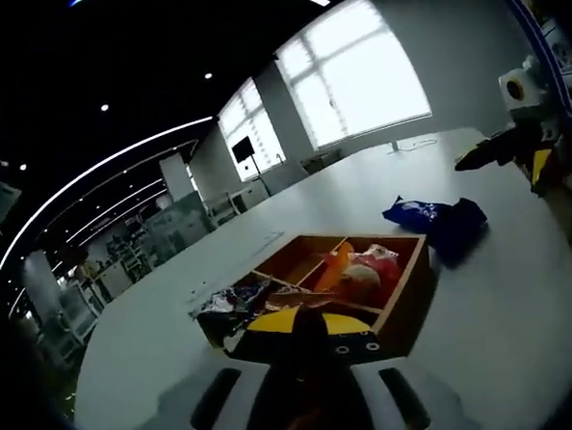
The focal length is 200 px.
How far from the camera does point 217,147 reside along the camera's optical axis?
4.688 m

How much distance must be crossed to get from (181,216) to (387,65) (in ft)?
8.121

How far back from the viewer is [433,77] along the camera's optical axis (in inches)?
49.81

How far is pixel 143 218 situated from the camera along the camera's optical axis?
472.6cm

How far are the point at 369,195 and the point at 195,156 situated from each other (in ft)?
20.524

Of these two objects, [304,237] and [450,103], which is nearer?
[304,237]

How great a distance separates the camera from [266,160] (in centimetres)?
372.4

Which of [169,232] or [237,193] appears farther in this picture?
[237,193]

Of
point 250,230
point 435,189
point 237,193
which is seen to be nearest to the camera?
point 435,189

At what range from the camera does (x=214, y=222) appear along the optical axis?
3027 millimetres

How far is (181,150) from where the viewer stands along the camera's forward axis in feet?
16.826

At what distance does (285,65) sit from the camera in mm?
2468

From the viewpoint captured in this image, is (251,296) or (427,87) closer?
(251,296)

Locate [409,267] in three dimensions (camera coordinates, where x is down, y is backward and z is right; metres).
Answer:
(0.044, -0.142, 0.103)

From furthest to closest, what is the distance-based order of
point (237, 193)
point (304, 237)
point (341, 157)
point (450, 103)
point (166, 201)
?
point (166, 201) → point (237, 193) → point (341, 157) → point (450, 103) → point (304, 237)

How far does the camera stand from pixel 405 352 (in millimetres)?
112

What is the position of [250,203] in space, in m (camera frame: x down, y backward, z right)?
(-0.182, -3.298, -0.581)

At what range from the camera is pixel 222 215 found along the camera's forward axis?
10.205 ft

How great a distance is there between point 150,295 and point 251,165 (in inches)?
145.63

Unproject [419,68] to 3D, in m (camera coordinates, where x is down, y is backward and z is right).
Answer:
(-1.536, -1.325, 1.322)

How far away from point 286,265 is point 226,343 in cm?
16.8

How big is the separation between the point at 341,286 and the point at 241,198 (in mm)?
3228

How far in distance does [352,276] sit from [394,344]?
2.76 inches
